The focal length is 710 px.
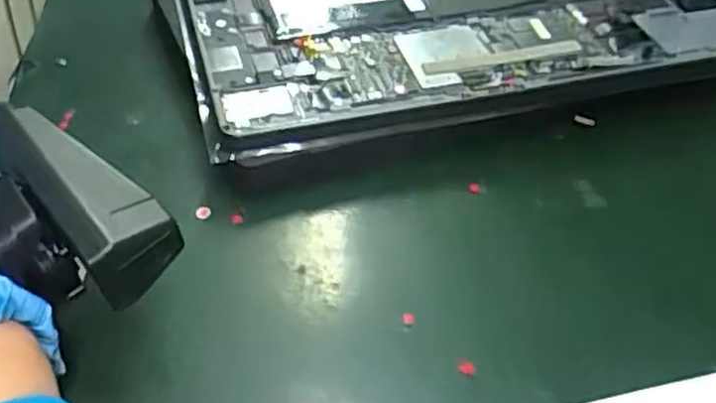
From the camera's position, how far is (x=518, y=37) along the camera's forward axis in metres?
0.342

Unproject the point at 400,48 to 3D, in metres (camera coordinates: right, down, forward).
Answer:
(0.018, -0.071, 0.330)

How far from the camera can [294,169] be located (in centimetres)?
29.2

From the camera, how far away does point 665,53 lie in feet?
1.113

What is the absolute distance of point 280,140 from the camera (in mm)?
288

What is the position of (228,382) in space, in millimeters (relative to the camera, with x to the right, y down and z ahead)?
(-46, 62, 245)

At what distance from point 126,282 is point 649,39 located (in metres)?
0.264

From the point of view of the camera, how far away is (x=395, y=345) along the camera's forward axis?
260 millimetres

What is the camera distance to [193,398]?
0.786 ft

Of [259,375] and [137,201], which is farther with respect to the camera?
[259,375]

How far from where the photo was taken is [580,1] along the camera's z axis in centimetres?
36.7

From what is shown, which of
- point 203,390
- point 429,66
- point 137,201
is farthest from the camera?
point 429,66

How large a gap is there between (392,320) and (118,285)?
4.01 inches

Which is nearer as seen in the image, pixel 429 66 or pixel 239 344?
pixel 239 344

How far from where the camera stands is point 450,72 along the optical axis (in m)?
0.320

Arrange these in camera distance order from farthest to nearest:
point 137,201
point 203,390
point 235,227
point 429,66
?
point 429,66 > point 235,227 > point 203,390 > point 137,201

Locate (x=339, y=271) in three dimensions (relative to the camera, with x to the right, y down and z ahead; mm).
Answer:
(-8, 27, 278)

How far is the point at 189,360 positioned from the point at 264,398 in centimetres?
3.0

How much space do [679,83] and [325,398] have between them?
0.209 m

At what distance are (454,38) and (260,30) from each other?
92mm

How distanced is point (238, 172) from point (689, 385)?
17.7 centimetres

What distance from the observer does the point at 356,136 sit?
11.65 inches
